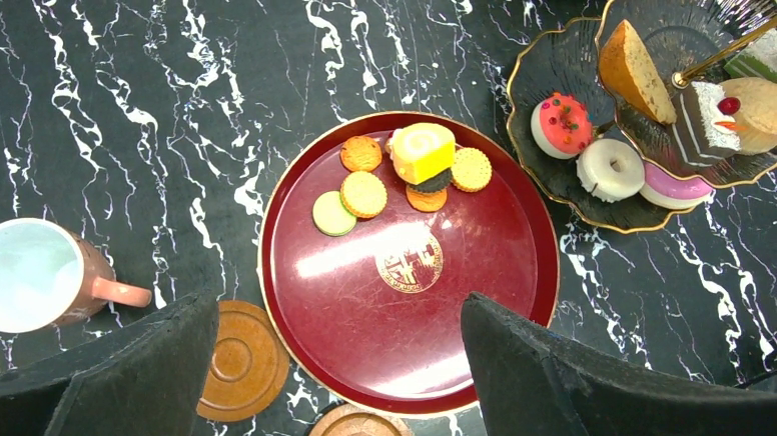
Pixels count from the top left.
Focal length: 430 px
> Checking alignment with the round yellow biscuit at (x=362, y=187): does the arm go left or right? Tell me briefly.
Should be right.
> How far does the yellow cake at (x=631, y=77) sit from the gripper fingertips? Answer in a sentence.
The fingertips are 12.0 inches from the yellow cake at (x=631, y=77).
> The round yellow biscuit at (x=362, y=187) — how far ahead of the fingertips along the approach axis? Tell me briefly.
The round yellow biscuit at (x=362, y=187): 9.4 inches.
